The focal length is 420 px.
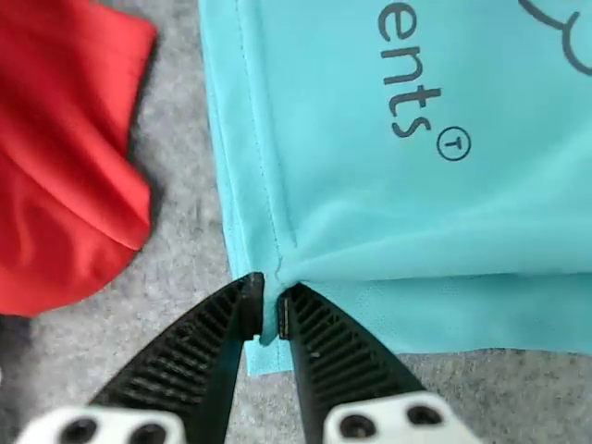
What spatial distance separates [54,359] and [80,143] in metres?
0.090

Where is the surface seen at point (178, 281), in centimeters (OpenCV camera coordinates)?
(-4.1, 2.6, 16.5)

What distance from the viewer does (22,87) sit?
5.72 inches

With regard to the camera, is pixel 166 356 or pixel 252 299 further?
pixel 252 299

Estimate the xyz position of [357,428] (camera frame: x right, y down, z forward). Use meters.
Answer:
(0.013, 0.037, 0.074)

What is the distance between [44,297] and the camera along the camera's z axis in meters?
0.151

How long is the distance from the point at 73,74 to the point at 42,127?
2.2 cm

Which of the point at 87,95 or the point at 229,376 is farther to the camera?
the point at 87,95

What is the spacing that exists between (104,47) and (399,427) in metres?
0.147

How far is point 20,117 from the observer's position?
0.142 m

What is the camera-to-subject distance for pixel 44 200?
0.146 m

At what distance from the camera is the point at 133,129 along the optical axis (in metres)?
0.157

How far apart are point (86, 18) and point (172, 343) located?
11.9 centimetres

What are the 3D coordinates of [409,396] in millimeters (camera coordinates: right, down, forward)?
(23, 33, 78)

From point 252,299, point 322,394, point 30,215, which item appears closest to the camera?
point 322,394

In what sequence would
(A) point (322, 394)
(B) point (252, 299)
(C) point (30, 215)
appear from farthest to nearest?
(C) point (30, 215)
(B) point (252, 299)
(A) point (322, 394)

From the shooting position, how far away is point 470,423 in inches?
6.49

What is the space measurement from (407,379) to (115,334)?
0.127 metres

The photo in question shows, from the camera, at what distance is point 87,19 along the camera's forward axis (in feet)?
0.484

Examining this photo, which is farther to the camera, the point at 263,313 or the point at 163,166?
the point at 163,166

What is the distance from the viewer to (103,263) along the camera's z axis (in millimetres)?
155

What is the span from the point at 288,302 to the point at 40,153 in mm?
98

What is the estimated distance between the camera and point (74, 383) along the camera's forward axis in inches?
6.84
